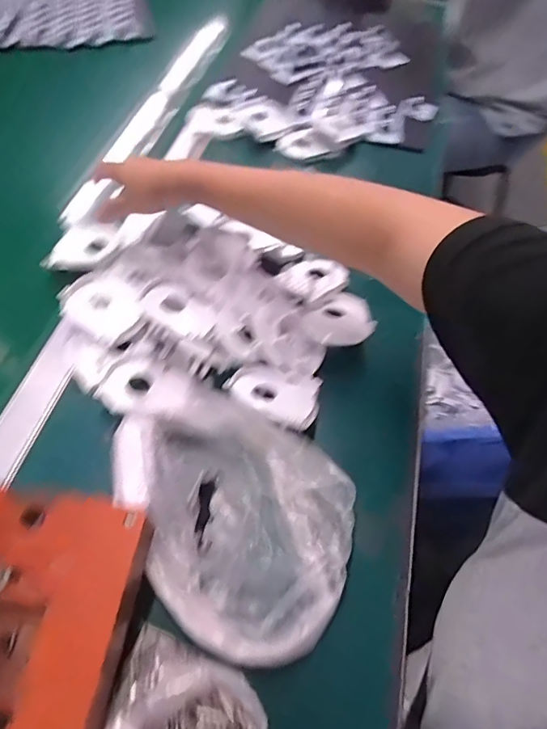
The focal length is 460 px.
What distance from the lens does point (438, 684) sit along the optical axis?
29.2 centimetres

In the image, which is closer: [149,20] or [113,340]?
[113,340]

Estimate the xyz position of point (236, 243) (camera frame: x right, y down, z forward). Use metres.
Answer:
(-0.040, -0.130, 0.495)

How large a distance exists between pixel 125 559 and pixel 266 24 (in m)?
1.23

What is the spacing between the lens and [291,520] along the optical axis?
1.258ft

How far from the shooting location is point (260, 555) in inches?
14.54

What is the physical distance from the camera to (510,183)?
1.20m

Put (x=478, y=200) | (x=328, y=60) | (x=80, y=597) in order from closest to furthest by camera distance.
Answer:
(x=80, y=597) < (x=328, y=60) < (x=478, y=200)

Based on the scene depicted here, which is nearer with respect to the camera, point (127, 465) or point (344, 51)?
point (127, 465)

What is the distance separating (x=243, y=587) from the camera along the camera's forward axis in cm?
36.0

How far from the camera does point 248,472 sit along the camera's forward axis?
40.8cm

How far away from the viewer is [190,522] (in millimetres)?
359

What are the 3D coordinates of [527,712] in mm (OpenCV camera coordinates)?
(126, 172, 228)

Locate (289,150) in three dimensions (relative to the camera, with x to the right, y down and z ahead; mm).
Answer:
(23, -313, 674)

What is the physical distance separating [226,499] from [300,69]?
0.74 m

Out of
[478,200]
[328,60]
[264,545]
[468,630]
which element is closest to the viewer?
[468,630]

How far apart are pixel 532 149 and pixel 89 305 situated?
1109 millimetres

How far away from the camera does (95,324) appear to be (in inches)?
18.10

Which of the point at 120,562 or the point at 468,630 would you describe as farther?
the point at 120,562

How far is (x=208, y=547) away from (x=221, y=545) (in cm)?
1.3

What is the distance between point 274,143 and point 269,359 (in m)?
0.40

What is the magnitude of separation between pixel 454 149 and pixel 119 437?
1.03m

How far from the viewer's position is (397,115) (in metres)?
0.75
